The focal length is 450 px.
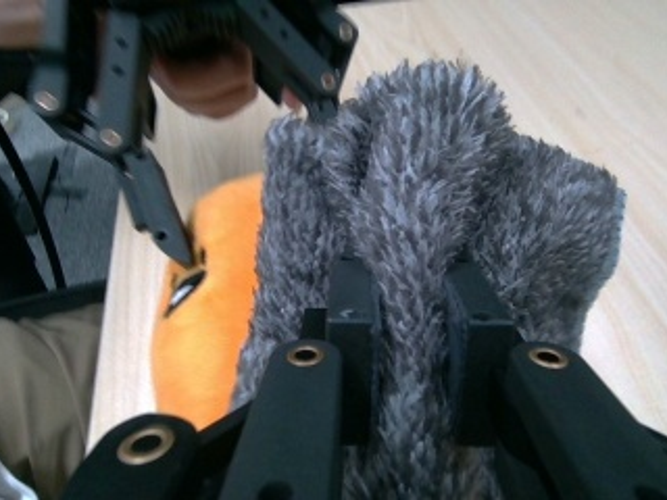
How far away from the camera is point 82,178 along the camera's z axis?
4.351 feet

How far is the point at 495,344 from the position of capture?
0.072m

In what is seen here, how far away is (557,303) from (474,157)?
0.121 ft

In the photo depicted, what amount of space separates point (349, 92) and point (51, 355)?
0.300m

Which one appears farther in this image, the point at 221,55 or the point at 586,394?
the point at 221,55

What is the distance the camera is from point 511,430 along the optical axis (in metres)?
0.067

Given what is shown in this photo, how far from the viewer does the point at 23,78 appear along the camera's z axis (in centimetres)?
33.2

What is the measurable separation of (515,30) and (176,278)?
415 millimetres

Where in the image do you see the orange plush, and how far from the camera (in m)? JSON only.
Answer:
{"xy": [205, 313], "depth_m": 0.144}

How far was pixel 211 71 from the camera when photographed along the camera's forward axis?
7.59 inches

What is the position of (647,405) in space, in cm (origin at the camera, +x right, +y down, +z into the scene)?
(14.7, 7.3, 20.4)

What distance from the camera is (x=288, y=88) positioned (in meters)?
0.177

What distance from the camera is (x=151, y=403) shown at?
8.60 inches

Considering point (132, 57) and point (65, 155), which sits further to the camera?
point (65, 155)

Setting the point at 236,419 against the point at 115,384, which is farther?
the point at 115,384

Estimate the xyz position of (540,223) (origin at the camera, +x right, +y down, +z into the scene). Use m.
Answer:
(0.043, -0.005, 0.091)

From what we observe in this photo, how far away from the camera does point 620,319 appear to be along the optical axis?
23.1cm

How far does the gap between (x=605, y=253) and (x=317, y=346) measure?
0.216 ft
